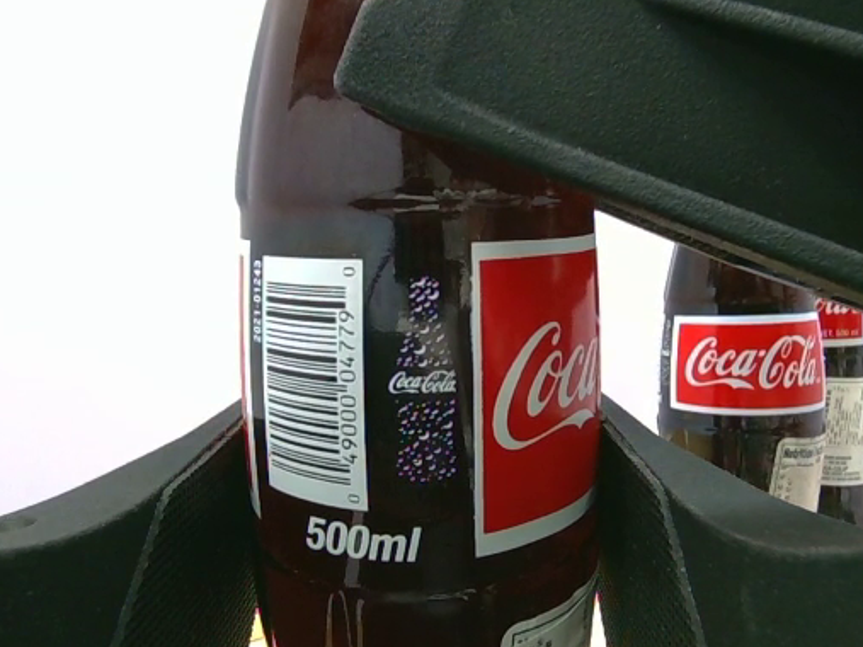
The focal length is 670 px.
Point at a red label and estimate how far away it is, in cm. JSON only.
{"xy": [533, 295], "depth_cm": 9.1}
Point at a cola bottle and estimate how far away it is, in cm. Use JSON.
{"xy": [851, 343], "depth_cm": 30.0}
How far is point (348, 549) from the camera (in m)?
0.09
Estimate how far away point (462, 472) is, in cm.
9.0
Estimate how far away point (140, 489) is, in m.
0.09
